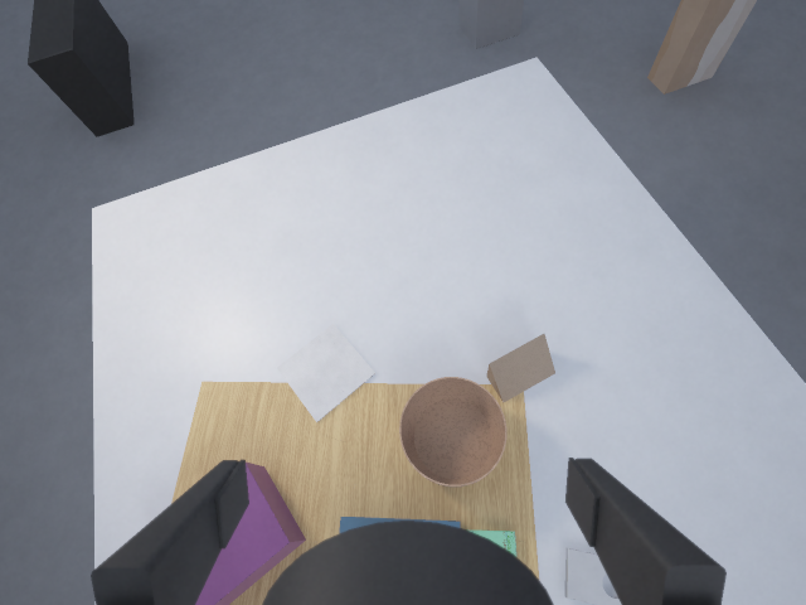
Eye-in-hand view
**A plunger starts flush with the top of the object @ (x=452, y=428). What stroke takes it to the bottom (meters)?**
~0.055 m

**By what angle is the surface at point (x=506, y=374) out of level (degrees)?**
~53 degrees

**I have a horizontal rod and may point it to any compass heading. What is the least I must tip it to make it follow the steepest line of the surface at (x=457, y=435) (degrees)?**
~0 degrees

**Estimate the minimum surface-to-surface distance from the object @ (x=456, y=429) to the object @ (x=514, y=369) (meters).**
~0.023 m

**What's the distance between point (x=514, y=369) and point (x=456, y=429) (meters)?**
~0.095 m

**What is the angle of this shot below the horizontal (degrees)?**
~63 degrees

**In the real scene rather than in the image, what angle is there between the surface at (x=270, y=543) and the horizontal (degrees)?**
~0 degrees

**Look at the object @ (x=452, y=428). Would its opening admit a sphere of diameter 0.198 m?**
no

